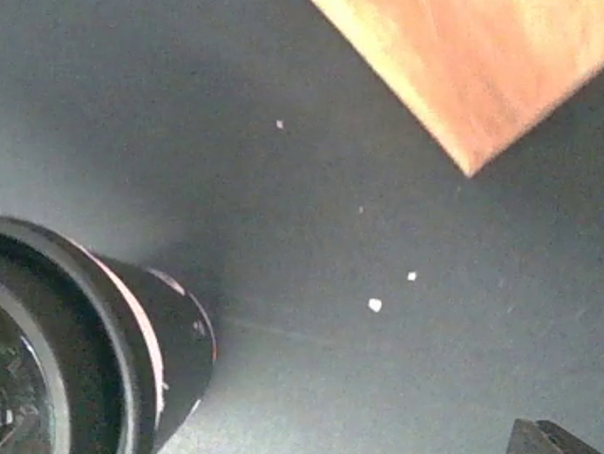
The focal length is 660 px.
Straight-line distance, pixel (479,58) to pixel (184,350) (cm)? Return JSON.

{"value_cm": 11.7}

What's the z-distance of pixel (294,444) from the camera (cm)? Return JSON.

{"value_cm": 25.4}

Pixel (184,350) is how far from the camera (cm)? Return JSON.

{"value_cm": 19.8}

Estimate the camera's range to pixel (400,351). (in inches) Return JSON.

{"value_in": 9.9}

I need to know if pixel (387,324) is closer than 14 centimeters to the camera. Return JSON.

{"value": false}

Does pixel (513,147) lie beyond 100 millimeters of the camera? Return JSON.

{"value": true}

